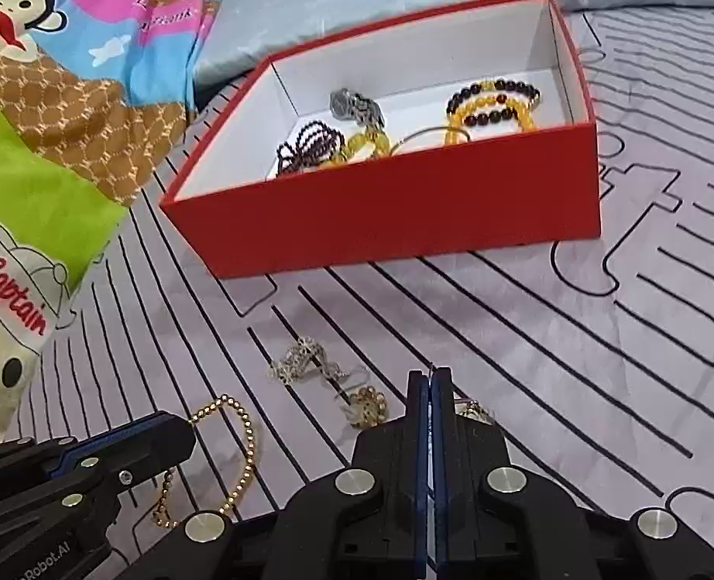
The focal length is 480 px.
<question>Less than 30 cm from the camera: is that where the spot at pixel (x=657, y=361) is?</question>
<answer>Yes.</answer>
<question>Guess how far the spot at pixel (x=118, y=446) is from the lens. (Unit: centimetres) Number only.</question>
<answer>15.0</answer>
<question>Depth to the spot at pixel (x=191, y=355), please. (Unit: centimetres) Number only.</question>
<answer>26.9</answer>
<question>Does the camera see the spot at pixel (x=155, y=63) from a shorter distance than the spot at pixel (x=25, y=219)?</question>
<answer>No.</answer>
<question>Which is closer: the spot at pixel (x=268, y=200), the spot at pixel (x=577, y=519)?</question>
<answer>spot at pixel (x=577, y=519)</answer>
<question>What's the distance between the spot at pixel (x=155, y=63) and the spot at pixel (x=657, y=361)? (Unit: centimetres) Number only.</question>
<answer>63.6</answer>
